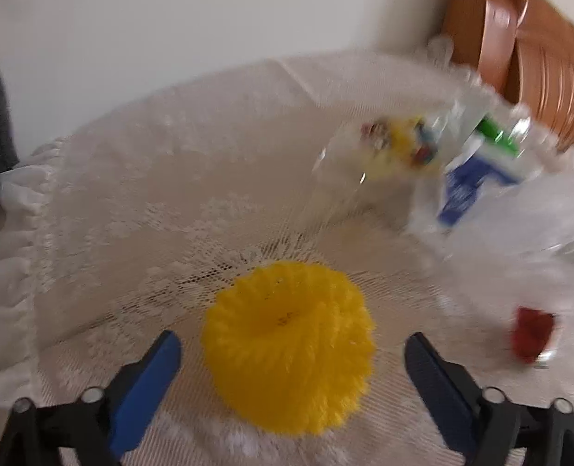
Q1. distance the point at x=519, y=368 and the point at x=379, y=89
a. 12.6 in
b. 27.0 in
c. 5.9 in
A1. a

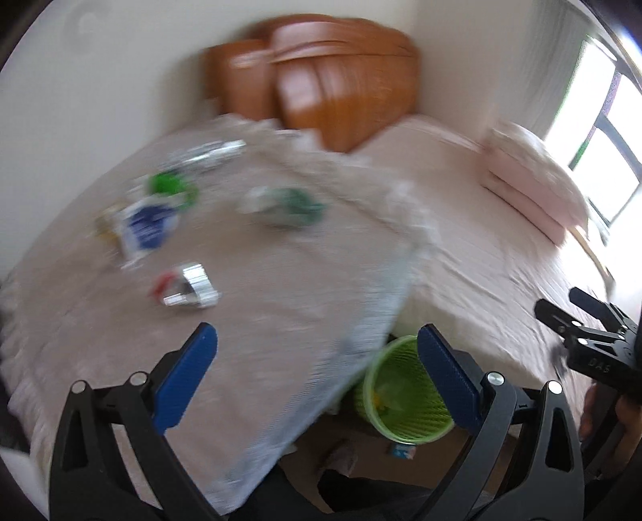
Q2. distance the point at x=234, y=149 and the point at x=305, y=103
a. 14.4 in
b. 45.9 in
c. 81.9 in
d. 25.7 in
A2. a

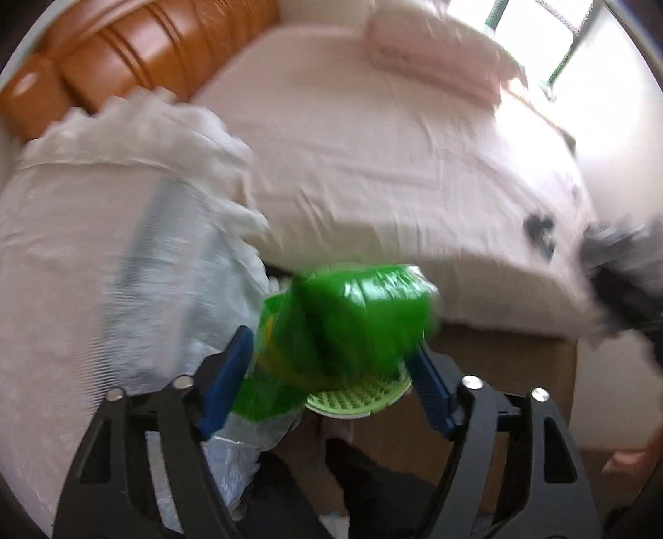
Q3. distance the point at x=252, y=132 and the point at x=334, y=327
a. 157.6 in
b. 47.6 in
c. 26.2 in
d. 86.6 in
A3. c

